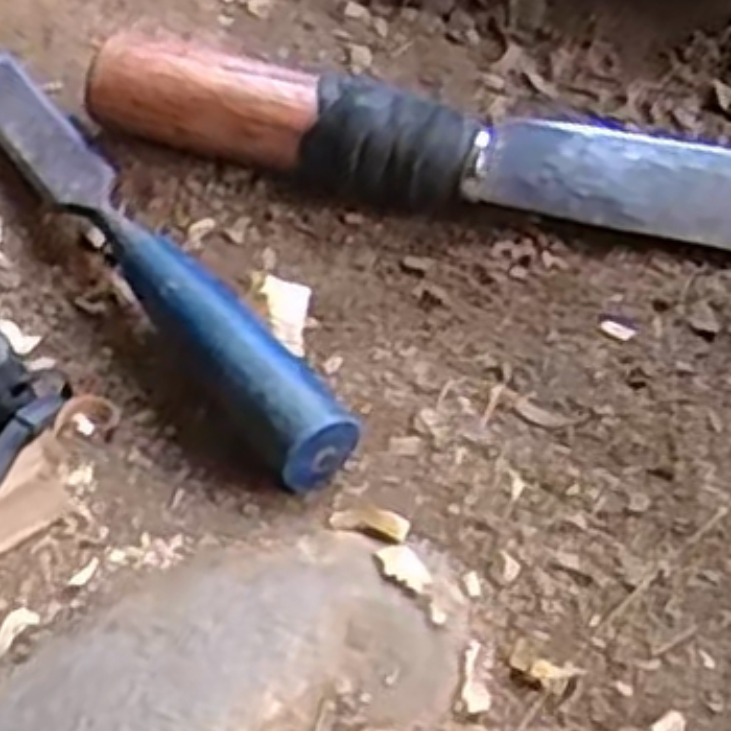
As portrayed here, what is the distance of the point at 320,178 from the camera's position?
1.510 ft

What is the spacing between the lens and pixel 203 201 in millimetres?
466

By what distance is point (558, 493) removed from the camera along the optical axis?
0.395m

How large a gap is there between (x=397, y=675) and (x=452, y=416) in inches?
3.41

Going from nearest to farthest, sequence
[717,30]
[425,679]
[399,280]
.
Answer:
1. [425,679]
2. [399,280]
3. [717,30]

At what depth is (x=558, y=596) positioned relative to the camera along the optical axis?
37.6 cm

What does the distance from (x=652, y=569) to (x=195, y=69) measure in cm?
22.6

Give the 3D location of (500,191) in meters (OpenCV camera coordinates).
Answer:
(0.046, -0.059, 0.450)

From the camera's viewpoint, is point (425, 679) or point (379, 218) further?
point (379, 218)

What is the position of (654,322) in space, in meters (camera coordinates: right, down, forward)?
(0.093, -0.014, 0.429)

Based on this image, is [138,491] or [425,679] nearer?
[425,679]

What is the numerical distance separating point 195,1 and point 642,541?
0.279 metres

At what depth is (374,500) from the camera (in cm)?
39.3

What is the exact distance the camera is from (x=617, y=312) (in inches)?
17.02

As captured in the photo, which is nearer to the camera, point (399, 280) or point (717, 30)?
point (399, 280)

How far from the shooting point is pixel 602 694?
0.359 metres

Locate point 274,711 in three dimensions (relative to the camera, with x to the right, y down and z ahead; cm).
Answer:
(-2.3, 8.7, 34.9)

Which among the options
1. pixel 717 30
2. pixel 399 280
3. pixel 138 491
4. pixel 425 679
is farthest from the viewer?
pixel 717 30

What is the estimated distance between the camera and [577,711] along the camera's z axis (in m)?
0.357

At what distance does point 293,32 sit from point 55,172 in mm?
113

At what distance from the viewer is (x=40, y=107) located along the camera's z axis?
487mm

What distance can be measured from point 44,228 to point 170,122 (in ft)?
0.191
